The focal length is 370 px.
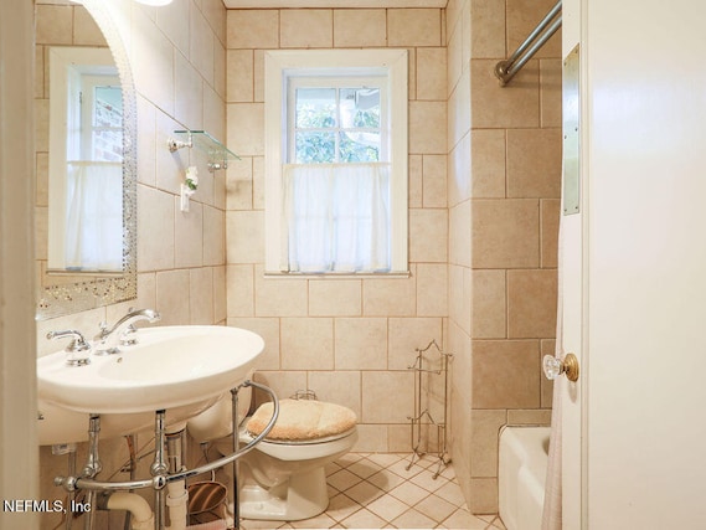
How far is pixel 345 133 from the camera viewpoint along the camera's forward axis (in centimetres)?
220

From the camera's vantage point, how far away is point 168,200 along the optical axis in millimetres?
1435

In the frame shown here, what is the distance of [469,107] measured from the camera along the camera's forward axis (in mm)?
1639

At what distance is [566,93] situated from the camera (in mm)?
779

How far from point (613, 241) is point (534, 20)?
4.83 ft

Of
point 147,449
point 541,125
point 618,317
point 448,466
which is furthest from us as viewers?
point 448,466

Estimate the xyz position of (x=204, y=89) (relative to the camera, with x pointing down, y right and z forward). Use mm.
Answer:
(-850, -724, 1786)

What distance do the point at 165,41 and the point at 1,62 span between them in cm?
140

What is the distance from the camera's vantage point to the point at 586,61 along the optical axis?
0.70 metres

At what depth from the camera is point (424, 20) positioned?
2073mm

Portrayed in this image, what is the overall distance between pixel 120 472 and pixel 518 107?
205cm

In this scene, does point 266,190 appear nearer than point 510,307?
No

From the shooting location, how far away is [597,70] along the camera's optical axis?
2.15ft

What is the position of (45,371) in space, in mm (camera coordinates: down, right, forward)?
(229, -661, 786)

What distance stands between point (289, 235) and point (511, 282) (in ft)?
3.90

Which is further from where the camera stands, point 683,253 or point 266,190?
point 266,190

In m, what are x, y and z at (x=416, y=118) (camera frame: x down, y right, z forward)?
(-0.83, 0.36, 2.10)

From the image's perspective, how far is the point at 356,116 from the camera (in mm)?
2201

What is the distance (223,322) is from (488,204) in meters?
1.52

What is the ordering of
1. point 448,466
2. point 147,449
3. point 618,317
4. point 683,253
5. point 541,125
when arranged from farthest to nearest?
point 448,466 > point 541,125 > point 147,449 > point 618,317 > point 683,253

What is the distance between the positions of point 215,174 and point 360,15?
47.6 inches

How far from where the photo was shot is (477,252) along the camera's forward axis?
1635 millimetres
